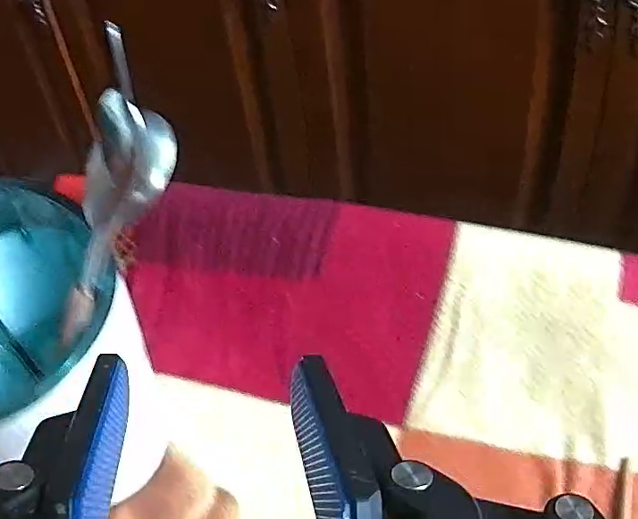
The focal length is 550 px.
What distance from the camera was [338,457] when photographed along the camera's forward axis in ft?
0.29

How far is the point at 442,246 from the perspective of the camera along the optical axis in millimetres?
288

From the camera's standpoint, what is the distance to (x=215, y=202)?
33.1 centimetres

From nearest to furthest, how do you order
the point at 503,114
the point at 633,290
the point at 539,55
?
the point at 633,290
the point at 539,55
the point at 503,114

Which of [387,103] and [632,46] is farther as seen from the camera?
[387,103]

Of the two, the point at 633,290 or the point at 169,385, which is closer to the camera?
the point at 633,290

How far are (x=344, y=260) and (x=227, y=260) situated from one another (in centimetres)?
7.1

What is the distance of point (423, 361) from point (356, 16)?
1.586ft

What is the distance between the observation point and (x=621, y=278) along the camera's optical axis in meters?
0.26

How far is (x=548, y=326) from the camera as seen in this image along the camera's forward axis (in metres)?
0.27

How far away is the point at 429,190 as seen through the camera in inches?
30.68

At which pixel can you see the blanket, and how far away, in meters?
(509, 340), 0.270 meters

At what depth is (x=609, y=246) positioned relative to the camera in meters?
0.73

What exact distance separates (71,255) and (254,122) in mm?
595

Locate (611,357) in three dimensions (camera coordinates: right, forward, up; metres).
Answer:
(0.154, 0.254, -0.051)

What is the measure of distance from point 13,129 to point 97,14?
1.343 feet

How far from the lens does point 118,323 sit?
204 millimetres

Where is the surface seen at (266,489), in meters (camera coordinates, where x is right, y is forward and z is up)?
(-0.022, 0.256, -0.114)
